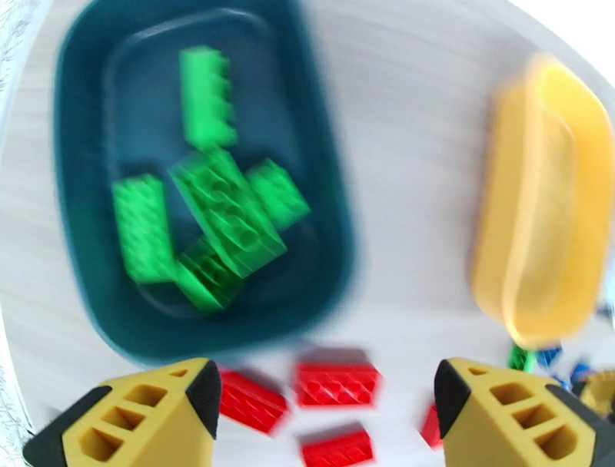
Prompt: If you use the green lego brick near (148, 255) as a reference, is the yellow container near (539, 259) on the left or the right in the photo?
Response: Right.

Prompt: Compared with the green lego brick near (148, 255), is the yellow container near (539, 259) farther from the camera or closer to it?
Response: Farther.

